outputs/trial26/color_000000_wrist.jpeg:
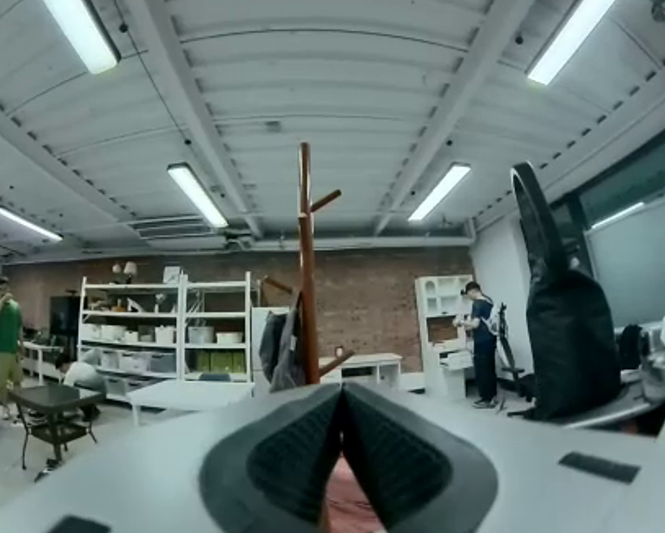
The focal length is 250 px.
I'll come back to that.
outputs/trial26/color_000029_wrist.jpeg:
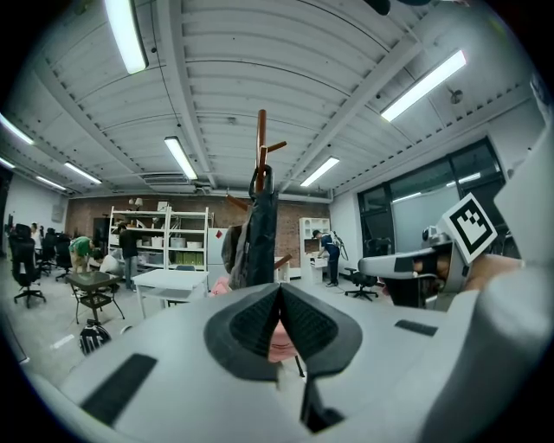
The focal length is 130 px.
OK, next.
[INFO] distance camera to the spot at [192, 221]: 9.8 feet
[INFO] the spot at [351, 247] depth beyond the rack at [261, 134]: 9.9 feet
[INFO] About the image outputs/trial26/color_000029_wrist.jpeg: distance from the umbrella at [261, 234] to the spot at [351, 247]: 12.6 feet
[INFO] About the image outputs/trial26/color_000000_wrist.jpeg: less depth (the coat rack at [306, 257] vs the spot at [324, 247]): the coat rack at [306, 257]
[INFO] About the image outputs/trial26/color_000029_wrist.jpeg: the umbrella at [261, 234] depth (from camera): 0.9 feet
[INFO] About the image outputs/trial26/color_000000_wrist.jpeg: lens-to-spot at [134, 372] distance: 8.8 feet
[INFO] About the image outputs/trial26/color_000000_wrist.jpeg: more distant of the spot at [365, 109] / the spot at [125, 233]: the spot at [125, 233]
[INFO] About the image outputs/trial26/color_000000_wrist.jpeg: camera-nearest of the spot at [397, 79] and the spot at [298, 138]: the spot at [397, 79]
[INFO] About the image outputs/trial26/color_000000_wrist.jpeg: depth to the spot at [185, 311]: 9.8 feet
